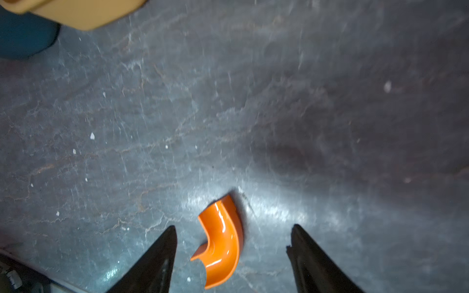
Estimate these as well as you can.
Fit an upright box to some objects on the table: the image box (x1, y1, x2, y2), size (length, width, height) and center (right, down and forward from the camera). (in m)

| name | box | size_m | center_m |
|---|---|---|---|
| orange curved plastic track | [191, 195, 244, 289] | [0.089, 0.046, 0.019] | [-0.015, 0.089, 0.166] |

